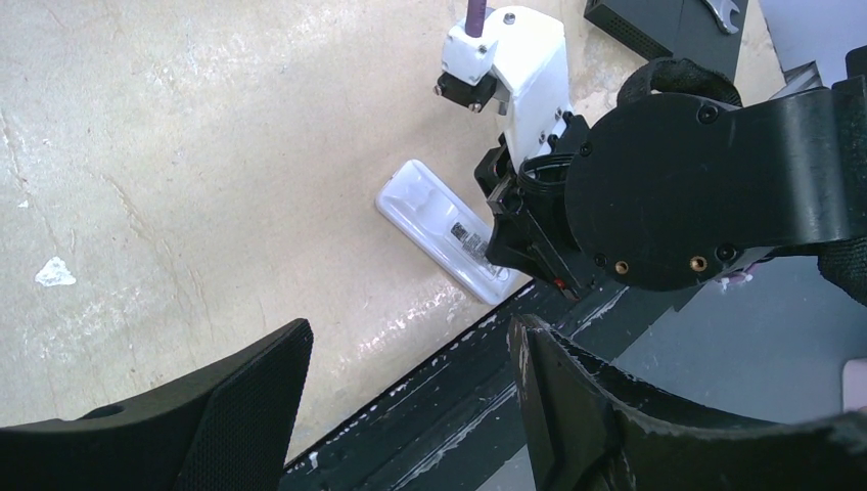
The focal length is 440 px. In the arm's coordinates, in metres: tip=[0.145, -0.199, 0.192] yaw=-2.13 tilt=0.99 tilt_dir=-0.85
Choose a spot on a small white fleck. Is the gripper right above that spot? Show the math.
Small white fleck: pixel (53, 272)
Spot straight below the gripper: (325, 302)
Offset right in the image ≈ -0.156 m
Offset up in the image ≈ 0.018 m
Image right, in the arm's axes = (cos(yaw), sin(yaw)) = (cos(-2.13), sin(-2.13)) = (-0.531, -0.848)
Image up, in the arm's axes = (-sin(yaw), cos(yaw)) = (0.848, -0.531)
Move = offset right × image right + offset up × image up = -0.156 × (-0.531, -0.848) + 0.018 × (0.848, -0.531) = (0.098, 0.123) m
Target = tip + move = (0.145, -0.199) + (0.098, 0.123) = (0.243, -0.076) m
Distance to move = √(0.098² + 0.123²) = 0.157 m
Lined up (within 0.02 m)? 0.157 ≥ 0.02, so no
